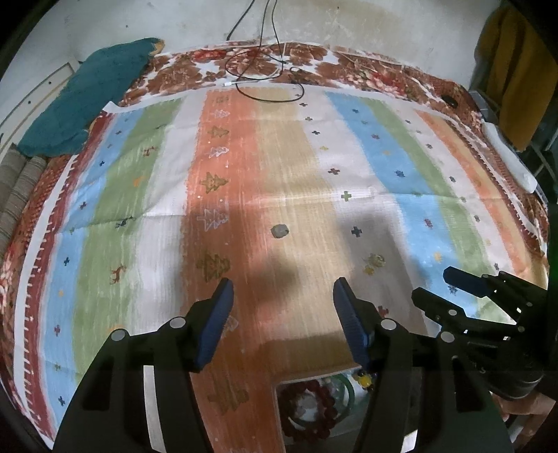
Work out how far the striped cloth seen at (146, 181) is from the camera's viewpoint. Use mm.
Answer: 293 mm
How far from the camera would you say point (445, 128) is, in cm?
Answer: 53.4 cm
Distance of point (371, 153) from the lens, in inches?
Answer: 14.7 in
